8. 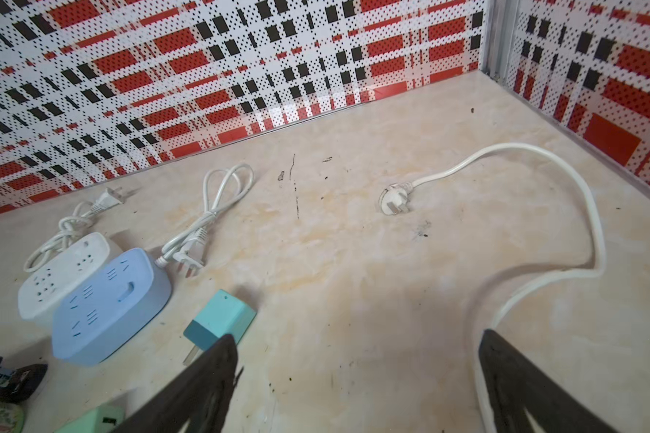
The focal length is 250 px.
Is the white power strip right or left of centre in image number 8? left
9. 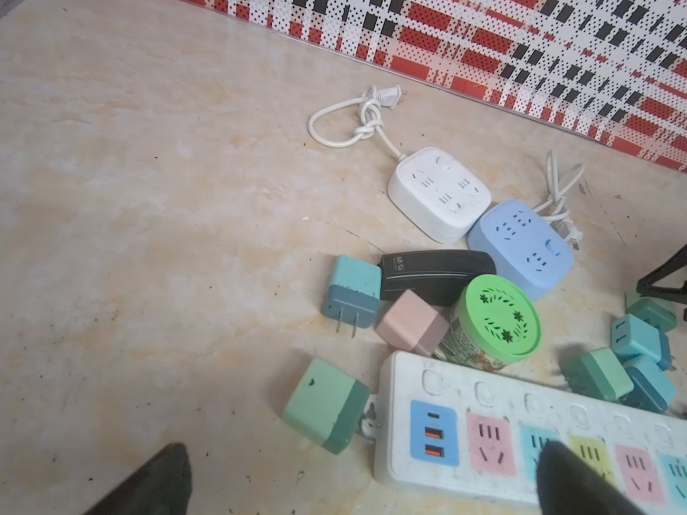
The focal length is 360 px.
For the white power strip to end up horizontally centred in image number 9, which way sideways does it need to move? left
